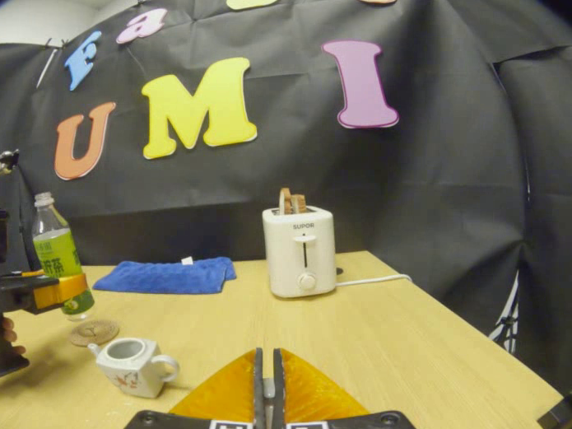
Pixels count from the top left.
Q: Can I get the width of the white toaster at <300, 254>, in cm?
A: around 12.0 cm
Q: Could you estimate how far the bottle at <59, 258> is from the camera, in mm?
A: around 249 mm
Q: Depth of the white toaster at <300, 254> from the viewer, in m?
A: around 0.443 m
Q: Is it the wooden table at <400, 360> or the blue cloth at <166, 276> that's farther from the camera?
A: the blue cloth
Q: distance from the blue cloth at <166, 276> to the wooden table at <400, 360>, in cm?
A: around 53.2 cm
